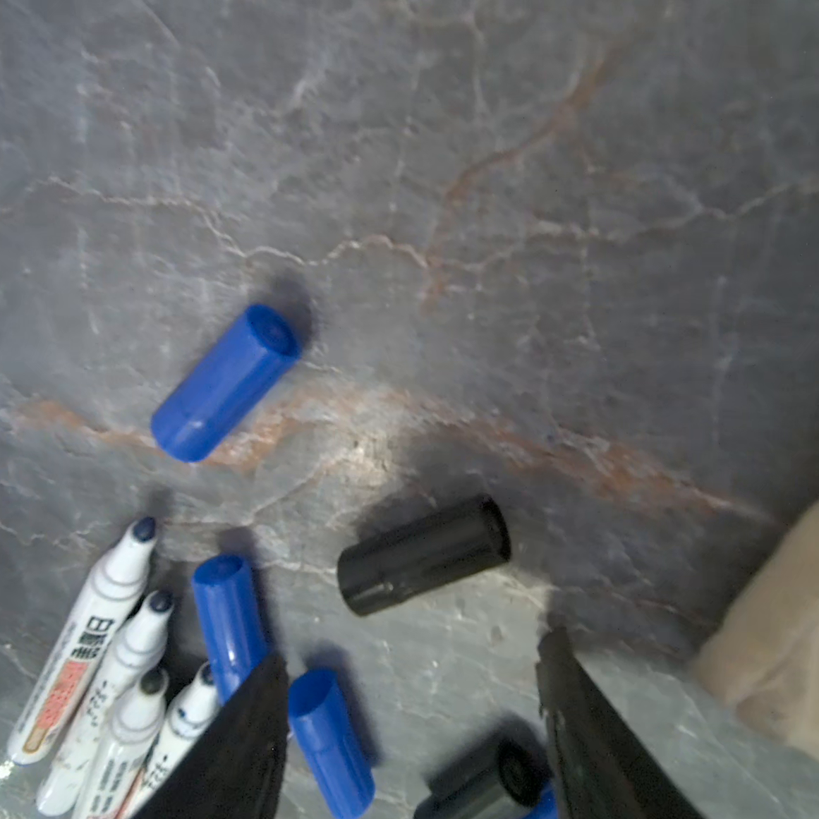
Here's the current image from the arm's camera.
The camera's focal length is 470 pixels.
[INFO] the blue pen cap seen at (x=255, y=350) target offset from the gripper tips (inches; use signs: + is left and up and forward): (1.1, 2.3, 0.8)
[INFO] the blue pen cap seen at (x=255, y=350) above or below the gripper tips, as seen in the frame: above
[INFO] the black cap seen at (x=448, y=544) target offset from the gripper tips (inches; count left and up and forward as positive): (-0.3, 1.0, 0.3)
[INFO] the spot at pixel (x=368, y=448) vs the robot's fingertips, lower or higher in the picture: higher
